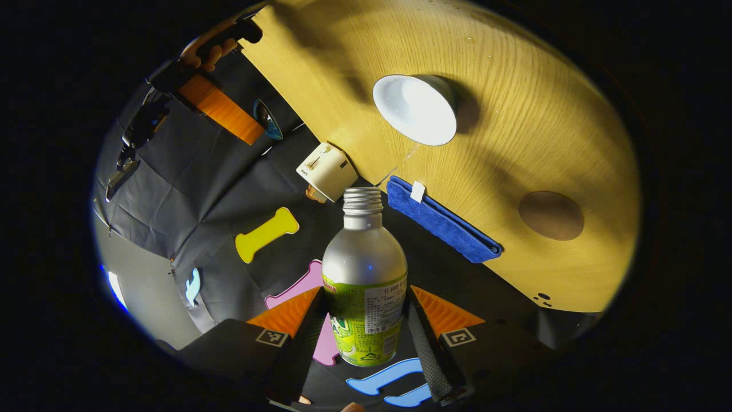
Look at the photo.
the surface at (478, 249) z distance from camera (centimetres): 36
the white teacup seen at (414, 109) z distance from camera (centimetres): 14
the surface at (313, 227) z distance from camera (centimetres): 67
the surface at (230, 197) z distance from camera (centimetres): 84
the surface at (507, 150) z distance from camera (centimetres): 14
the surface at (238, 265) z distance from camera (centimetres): 64
